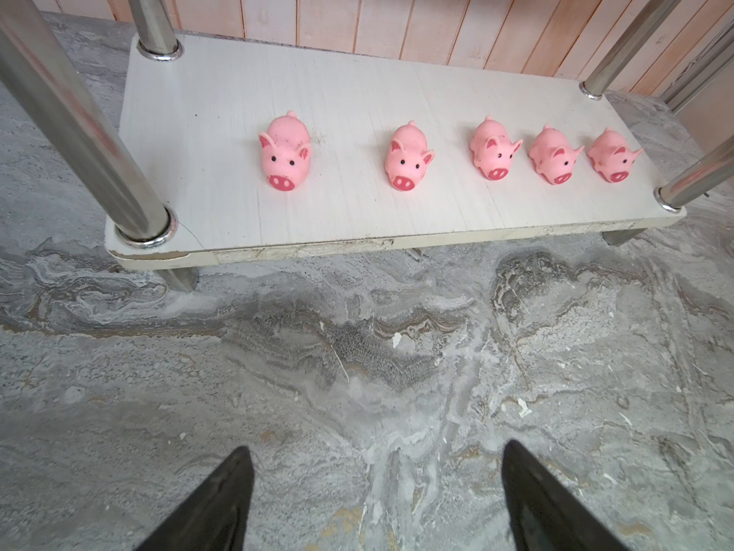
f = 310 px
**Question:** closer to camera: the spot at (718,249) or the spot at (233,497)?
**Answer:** spot at (233,497)

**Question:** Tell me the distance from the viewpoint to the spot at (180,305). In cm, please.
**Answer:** 23.2

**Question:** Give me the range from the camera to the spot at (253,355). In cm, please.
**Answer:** 22.6

